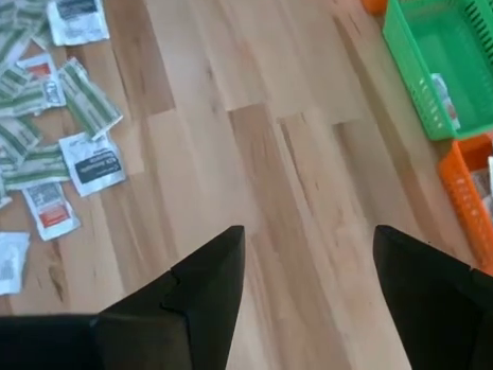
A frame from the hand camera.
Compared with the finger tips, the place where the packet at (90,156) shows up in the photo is higher.
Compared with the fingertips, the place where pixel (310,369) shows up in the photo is lower.
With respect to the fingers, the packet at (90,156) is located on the left.
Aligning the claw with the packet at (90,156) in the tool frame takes 0.185 meters left and 0.034 meters down.
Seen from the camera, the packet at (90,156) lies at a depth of 0.310 meters.
